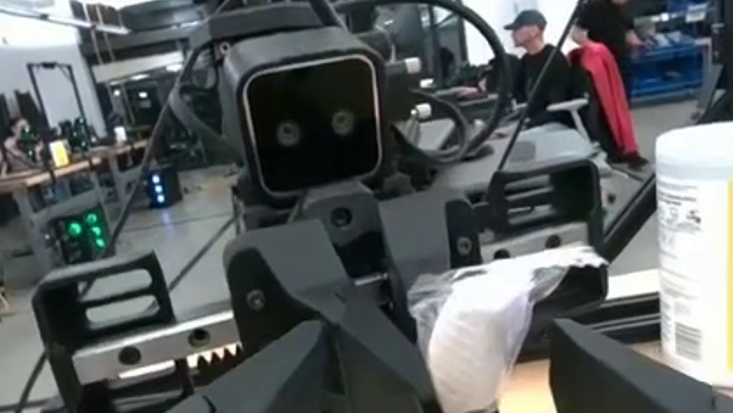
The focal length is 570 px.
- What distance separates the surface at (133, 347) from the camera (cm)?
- 16.8 centimeters
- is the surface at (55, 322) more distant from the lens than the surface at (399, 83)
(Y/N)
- N
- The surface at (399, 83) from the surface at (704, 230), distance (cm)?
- 35.8 centimeters
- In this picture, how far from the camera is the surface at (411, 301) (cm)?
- 14.4 centimeters
